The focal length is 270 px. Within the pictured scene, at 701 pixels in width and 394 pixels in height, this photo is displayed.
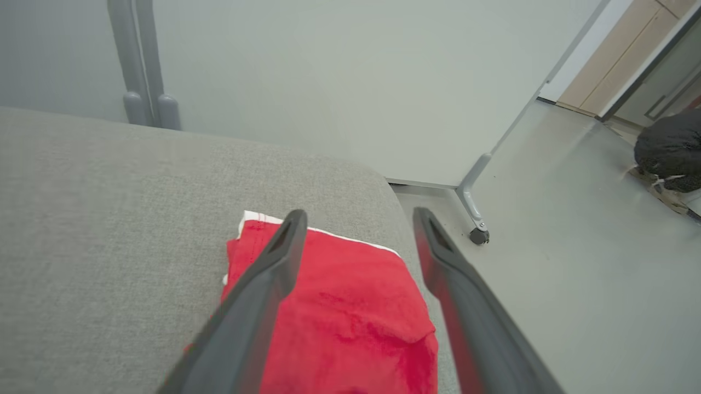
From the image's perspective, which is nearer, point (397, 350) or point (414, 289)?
point (397, 350)

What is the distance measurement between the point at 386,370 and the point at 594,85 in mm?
3351

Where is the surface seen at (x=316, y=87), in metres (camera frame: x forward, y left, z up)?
(0.619, 0.076, 0.249)

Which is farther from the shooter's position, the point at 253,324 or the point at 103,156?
the point at 103,156

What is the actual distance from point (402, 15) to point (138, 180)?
56.4 cm

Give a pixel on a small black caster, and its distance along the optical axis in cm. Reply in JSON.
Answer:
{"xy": [478, 236], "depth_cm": 89.3}

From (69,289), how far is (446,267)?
0.245 metres

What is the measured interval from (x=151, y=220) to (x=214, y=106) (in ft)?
1.472

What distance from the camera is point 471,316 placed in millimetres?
70

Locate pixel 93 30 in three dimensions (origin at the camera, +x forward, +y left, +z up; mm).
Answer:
(459, 461, 299)

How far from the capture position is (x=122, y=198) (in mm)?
236

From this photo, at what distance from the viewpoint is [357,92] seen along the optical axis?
0.647 metres

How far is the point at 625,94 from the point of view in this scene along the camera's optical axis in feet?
7.811

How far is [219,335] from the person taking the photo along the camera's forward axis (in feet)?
0.197

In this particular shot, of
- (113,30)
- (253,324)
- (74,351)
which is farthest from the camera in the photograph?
(113,30)

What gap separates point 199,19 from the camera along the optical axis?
19.24 inches

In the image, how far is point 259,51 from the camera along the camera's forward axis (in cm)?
54.6

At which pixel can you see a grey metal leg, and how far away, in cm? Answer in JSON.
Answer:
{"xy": [469, 205], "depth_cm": 94.3}

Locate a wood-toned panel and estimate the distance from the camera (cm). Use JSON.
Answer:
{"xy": [618, 48], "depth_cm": 216.2}

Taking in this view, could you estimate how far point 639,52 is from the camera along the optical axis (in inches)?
84.71

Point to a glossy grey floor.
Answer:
(575,306)
